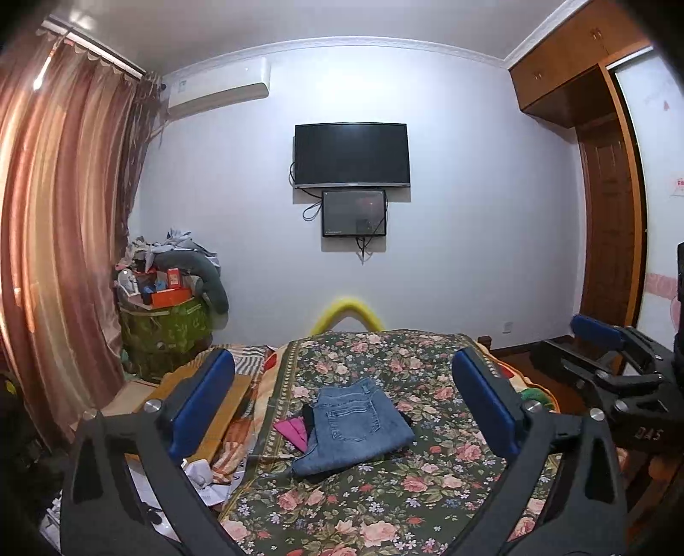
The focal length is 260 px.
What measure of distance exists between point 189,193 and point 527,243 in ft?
8.581

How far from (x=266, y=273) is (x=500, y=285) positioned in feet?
5.644

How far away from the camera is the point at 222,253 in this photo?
67.26 inches

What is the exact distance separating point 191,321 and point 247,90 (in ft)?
5.362

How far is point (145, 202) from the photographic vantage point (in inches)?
64.46

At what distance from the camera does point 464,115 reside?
60.77 inches

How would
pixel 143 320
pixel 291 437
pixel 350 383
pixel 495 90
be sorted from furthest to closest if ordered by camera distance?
1. pixel 495 90
2. pixel 143 320
3. pixel 350 383
4. pixel 291 437

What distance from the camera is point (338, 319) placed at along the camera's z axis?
5.769ft

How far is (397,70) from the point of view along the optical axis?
1488 millimetres

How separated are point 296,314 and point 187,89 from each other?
1954mm

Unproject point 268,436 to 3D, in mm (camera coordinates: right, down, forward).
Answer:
(-185, 400, 552)

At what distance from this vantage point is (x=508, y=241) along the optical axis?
1.696 meters

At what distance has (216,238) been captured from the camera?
5.547 ft

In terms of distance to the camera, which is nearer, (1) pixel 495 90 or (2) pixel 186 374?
(2) pixel 186 374

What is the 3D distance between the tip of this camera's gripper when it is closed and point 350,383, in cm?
76.5

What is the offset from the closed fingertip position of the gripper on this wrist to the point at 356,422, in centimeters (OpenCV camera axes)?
(3.2, 30.2, 41.0)

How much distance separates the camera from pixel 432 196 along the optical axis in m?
1.647

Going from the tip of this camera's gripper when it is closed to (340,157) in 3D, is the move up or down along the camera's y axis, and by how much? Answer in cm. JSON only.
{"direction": "up", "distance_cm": 77.9}

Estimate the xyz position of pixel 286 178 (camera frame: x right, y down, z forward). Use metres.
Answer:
(-0.373, -0.645, 1.631)

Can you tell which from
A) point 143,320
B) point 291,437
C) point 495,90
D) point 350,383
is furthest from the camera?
point 495,90

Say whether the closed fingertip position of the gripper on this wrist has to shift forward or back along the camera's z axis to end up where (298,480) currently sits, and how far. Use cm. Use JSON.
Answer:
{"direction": "forward", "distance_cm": 29.9}

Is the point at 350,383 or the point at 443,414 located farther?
the point at 350,383

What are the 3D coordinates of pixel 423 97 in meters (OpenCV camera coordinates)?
(0.587, -1.295, 1.526)

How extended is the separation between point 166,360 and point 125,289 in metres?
0.553

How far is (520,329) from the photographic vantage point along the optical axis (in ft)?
5.970

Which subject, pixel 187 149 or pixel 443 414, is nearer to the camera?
pixel 443 414

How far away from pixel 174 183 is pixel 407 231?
1.764 metres
